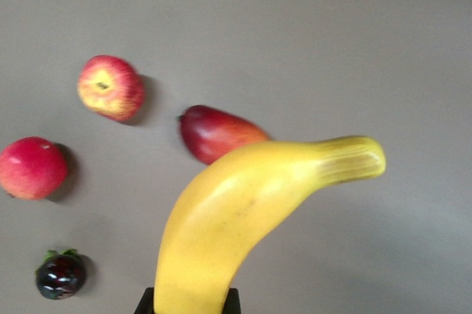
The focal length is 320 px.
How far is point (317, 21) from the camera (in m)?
0.369
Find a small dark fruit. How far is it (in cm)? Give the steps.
Pixel: (62, 276)
Endpoints: (61, 252), (61, 298)
Apparent size = 298 - 252 = 46 px
Actual size ≈ 5.9 cm
Distance = focal length * actual size / apparent size = 320 * 5.9 / 46 = 41.0 cm
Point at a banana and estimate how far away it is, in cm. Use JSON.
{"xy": [232, 209], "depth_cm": 12.2}
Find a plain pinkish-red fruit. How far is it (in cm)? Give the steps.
Pixel: (30, 167)
Endpoints: (2, 189), (59, 148)
Apparent size = sqrt((59 - 2)^2 + (189 - 148)^2) = 70 px
Actual size ≈ 8.3 cm
Distance = focal length * actual size / apparent size = 320 * 8.3 / 70 = 37.9 cm
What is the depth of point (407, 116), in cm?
36.4
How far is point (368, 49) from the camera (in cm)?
36.3
